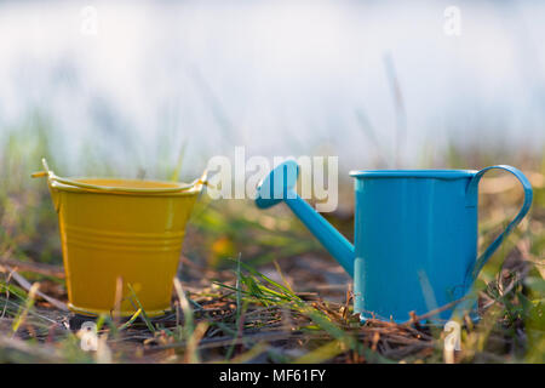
Let me know whether the yellow bucket exceeds 80 millimeters in width. Reply YES or NO.
Answer:
NO
width of the watering can handle at <510, 226>? Tell me briefly.
Answer:
I'd say 20 millimeters.
Can you measure the watering can handle at <510, 226> to the blue watering can at <403, 235>? Tell me briefly.
Answer:
Around 38 millimeters, point to point.
